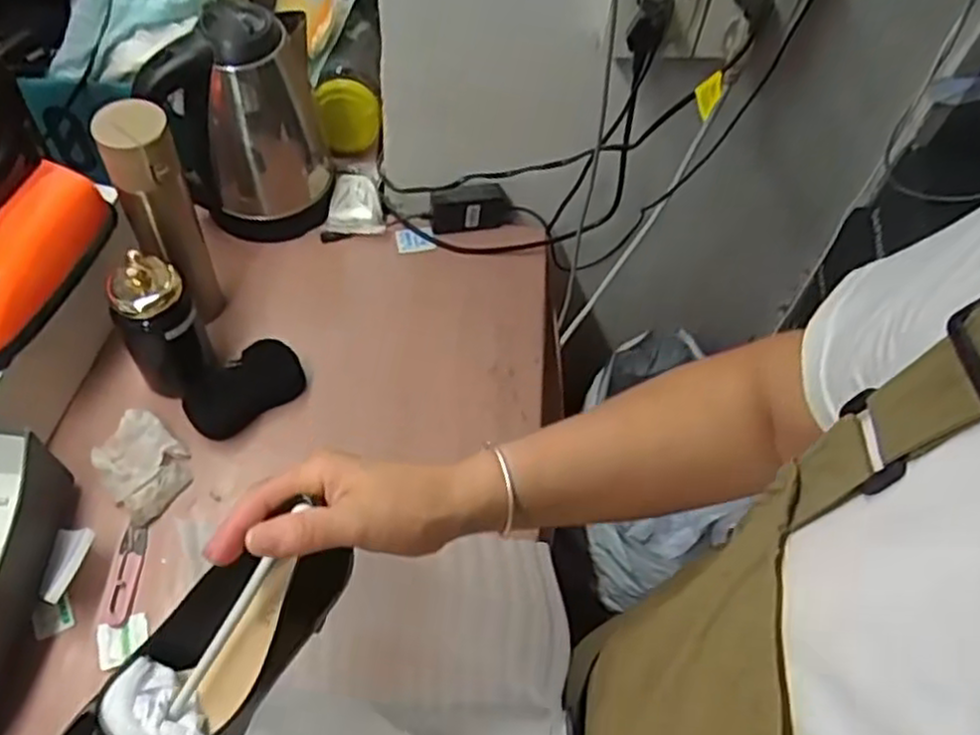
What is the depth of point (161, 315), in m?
0.70
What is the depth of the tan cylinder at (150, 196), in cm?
73.2
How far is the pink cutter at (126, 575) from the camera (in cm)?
68.4
